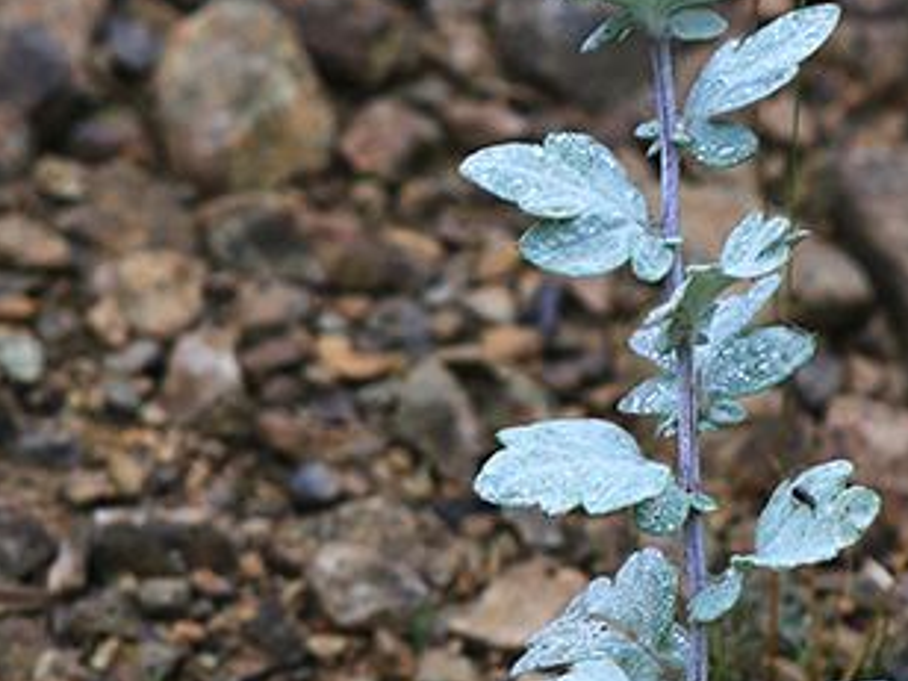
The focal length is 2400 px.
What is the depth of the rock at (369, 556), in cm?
306.6
